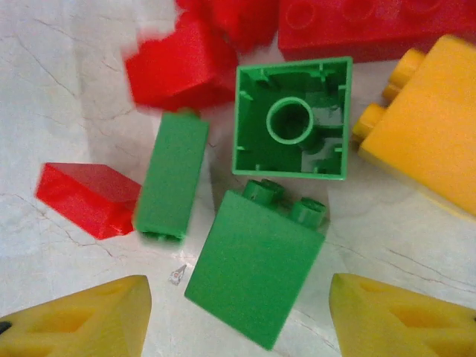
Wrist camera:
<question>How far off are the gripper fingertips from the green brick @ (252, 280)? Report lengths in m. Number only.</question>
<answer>0.010</answer>
